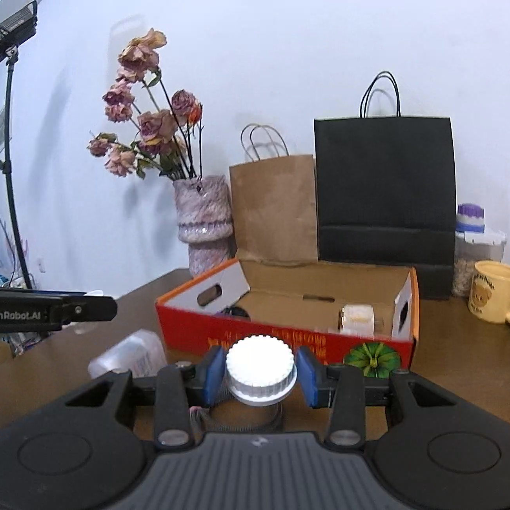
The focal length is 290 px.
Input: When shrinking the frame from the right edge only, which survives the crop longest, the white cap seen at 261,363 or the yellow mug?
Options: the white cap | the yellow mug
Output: the white cap
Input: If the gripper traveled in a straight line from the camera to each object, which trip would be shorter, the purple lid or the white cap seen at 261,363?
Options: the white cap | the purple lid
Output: the white cap
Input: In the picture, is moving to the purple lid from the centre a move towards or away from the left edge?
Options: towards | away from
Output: away from
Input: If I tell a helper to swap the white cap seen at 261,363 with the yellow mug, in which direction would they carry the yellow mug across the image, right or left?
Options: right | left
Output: left
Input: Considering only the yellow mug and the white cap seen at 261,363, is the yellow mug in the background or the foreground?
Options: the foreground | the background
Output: the background
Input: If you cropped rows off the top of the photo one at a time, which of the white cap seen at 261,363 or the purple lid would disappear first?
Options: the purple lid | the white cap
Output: the purple lid
